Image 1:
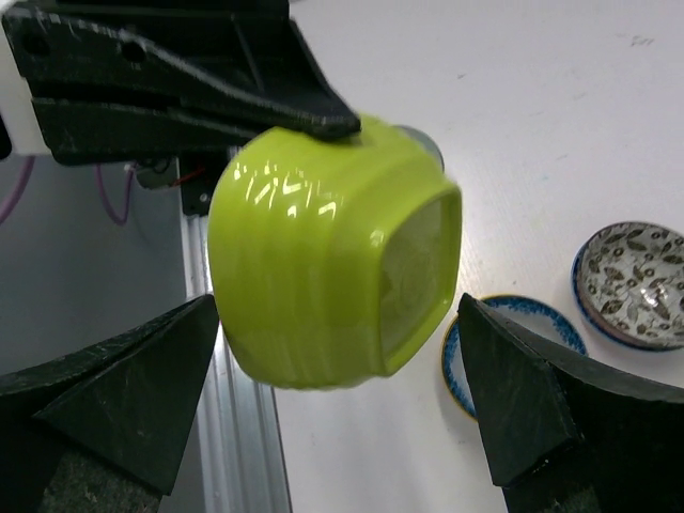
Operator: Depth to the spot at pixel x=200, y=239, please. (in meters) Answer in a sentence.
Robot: It's about 0.529 m away.
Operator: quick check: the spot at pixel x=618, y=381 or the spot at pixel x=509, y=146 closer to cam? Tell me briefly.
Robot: The spot at pixel x=618, y=381, I think.
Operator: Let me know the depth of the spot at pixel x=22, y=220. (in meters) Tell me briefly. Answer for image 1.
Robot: Roughly 0.595 m.
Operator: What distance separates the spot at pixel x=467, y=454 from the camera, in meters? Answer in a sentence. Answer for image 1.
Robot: The camera is 0.403 m from the spot at pixel x=467, y=454.
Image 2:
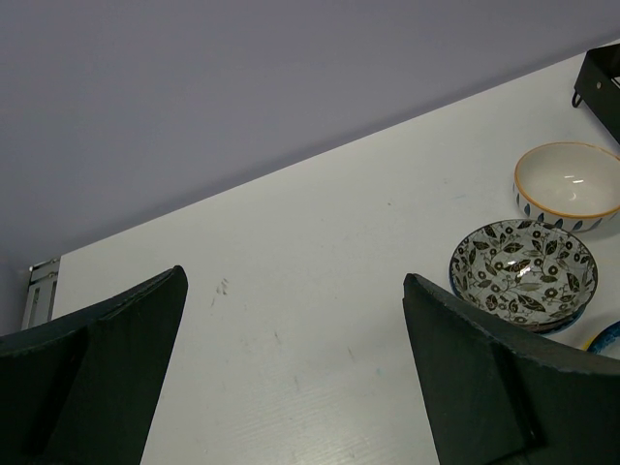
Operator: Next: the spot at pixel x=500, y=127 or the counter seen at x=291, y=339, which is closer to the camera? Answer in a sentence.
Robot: It's the counter seen at x=291, y=339.
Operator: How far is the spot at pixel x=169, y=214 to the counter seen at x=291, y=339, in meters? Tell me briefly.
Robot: Roughly 0.303 m.
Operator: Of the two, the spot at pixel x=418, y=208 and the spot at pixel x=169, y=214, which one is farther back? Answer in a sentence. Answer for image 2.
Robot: I'd go with the spot at pixel x=169, y=214.
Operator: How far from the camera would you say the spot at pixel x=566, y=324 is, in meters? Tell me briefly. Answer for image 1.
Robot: Looks like 0.356 m.
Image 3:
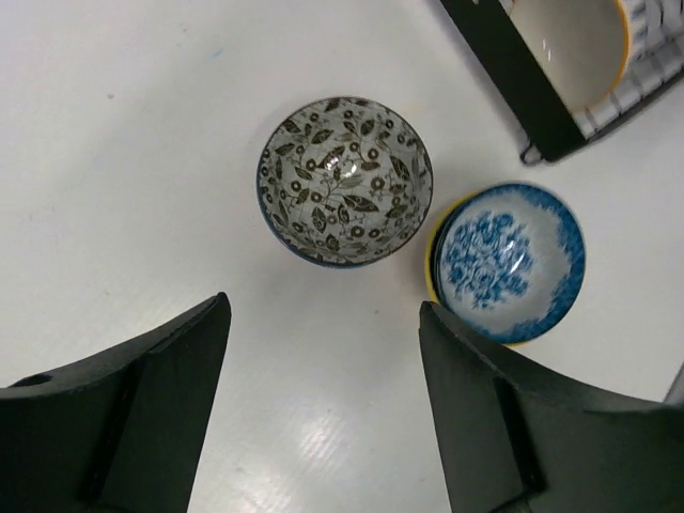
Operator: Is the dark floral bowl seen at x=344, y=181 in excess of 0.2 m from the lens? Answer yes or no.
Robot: Yes.
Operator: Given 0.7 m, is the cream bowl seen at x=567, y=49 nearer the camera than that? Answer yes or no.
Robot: Yes.
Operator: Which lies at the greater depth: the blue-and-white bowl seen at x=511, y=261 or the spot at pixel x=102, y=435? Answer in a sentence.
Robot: I think the blue-and-white bowl seen at x=511, y=261.
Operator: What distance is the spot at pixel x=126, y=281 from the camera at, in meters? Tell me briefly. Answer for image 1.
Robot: Roughly 0.530 m from the viewpoint.
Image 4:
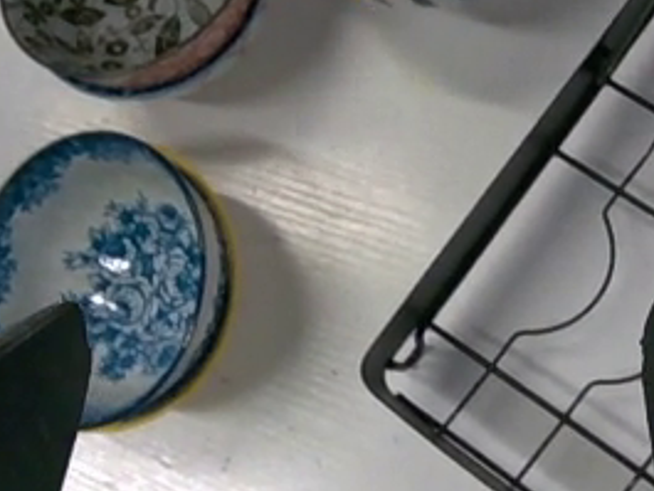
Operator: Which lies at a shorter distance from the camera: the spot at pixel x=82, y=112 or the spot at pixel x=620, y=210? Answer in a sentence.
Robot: That's the spot at pixel x=620, y=210.
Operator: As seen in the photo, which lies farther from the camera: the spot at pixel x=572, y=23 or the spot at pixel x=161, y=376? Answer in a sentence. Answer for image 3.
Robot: The spot at pixel x=572, y=23 is the more distant one.
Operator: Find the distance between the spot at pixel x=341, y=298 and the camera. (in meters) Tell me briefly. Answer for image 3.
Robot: Depth: 0.344 m.
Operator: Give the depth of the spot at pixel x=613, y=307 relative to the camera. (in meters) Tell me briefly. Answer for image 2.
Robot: Depth: 0.368 m.
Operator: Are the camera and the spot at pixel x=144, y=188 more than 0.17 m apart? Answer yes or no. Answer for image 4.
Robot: Yes.
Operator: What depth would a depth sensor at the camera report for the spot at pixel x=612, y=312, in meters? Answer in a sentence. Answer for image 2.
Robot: It's roughly 0.366 m from the lens.
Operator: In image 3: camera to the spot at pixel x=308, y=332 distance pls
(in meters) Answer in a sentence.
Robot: That's 0.336 m.
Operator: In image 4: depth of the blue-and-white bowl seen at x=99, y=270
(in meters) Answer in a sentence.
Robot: I'd say 0.444 m.
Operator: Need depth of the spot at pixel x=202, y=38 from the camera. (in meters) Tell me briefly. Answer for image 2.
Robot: 0.446 m, roughly.
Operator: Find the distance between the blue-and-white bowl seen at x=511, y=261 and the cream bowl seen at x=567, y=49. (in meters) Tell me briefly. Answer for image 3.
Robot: About 0.188 m, straight-line.
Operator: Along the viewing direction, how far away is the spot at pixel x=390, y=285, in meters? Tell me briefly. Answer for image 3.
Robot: Roughly 0.355 m.
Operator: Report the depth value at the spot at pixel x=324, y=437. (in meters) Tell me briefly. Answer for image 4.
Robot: Estimated at 0.429 m.
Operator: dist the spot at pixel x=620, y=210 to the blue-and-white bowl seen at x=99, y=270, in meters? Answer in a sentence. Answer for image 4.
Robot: They're about 0.231 m apart.
